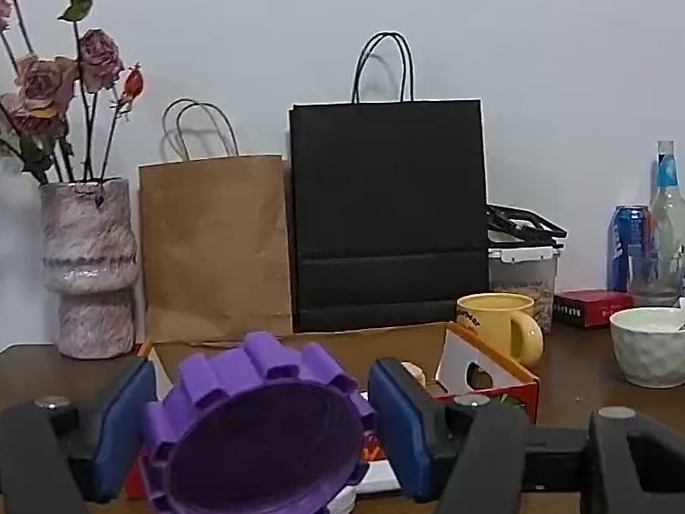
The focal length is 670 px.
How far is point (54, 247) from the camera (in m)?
0.860
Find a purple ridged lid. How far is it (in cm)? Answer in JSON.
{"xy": [255, 437], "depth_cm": 13.8}
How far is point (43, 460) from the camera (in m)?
0.083
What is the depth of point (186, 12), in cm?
95.7
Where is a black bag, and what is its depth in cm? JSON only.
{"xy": [389, 182], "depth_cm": 85.6}
